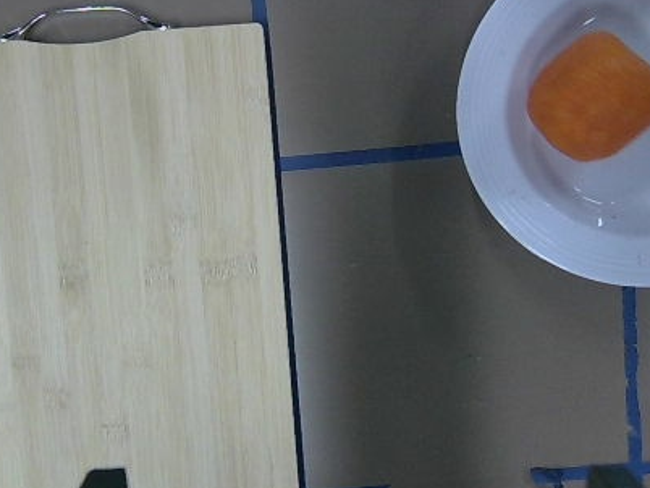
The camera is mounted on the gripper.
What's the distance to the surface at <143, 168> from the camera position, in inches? 19.6
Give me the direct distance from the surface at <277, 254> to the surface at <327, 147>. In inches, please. 3.2
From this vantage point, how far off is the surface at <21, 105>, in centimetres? 49.0
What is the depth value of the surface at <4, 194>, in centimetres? 49.6
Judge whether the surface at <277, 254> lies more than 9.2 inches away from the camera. Yep.
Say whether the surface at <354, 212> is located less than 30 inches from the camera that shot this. Yep.
